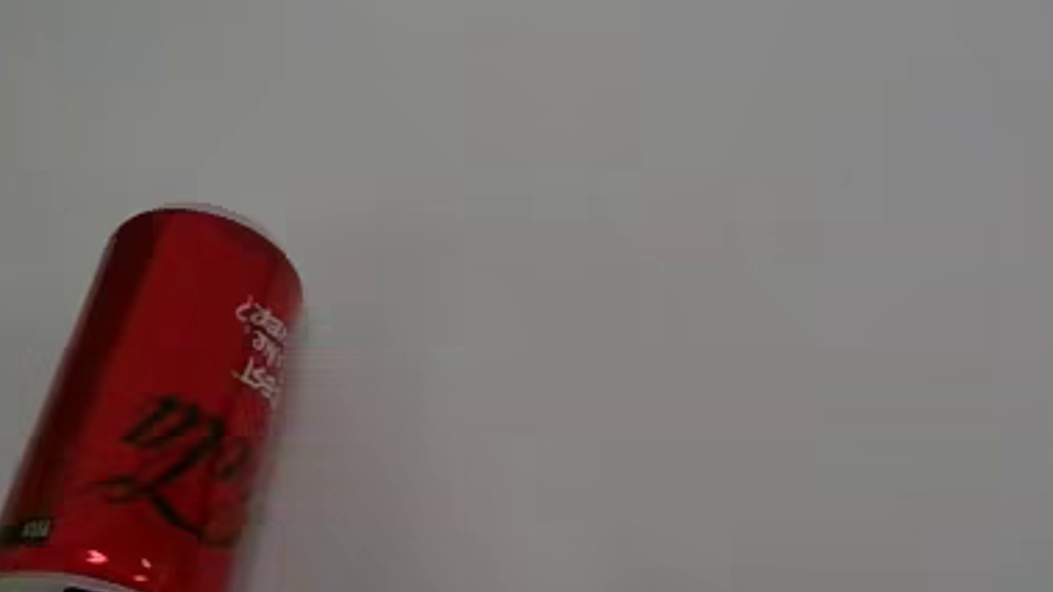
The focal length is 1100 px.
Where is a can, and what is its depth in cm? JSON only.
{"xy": [140, 446], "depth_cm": 23.0}
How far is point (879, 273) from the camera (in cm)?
31.2
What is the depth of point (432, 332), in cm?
30.7
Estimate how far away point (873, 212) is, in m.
0.326
